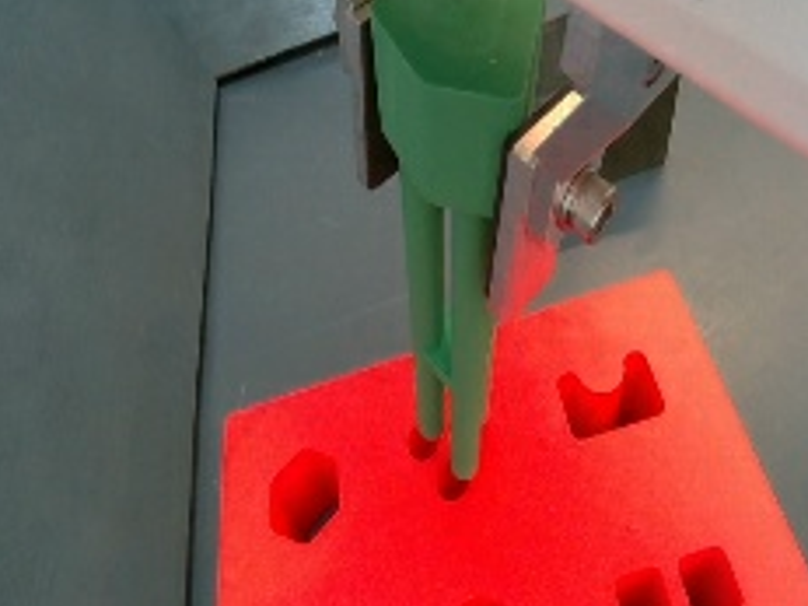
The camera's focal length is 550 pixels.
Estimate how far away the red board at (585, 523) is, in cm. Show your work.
Actual size: about 23.4 cm
Endpoints: (222, 523), (785, 523)
Size in pixels = 785 - 222 = 563 px
Depth = focal length * actual size / size in pixels = 550 * 23.4 / 563 = 22.9 cm
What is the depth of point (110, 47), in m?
0.433
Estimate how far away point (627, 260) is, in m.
0.339
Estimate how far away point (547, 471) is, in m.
0.234
